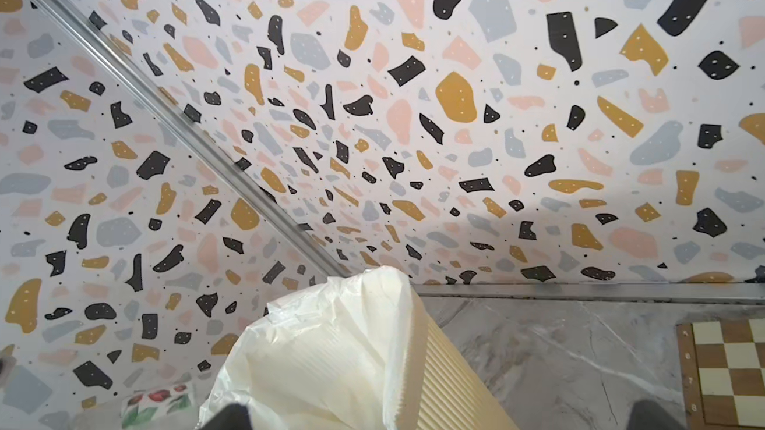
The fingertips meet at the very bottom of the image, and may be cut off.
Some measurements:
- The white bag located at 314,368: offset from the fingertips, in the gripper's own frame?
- left by 14.0 cm, down by 25.7 cm, forward by 24.3 cm
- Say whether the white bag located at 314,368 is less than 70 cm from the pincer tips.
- yes
